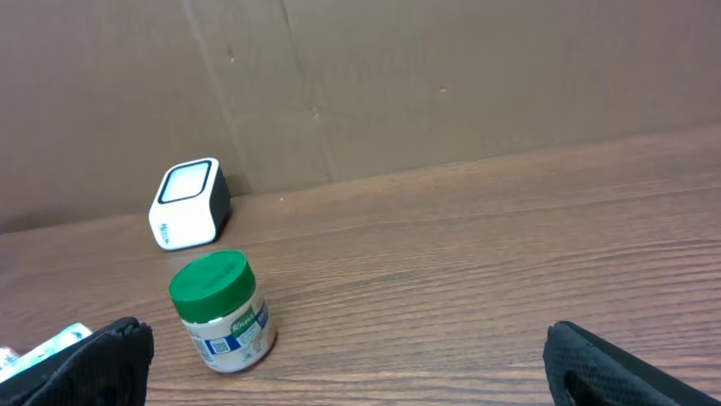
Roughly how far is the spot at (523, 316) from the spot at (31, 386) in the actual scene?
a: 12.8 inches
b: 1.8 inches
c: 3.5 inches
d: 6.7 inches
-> a
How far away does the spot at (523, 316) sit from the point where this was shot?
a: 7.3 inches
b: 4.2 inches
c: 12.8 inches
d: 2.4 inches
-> c
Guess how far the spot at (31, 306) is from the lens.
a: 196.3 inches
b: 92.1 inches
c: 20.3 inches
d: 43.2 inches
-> c
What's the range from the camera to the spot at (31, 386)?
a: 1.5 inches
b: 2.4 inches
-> b
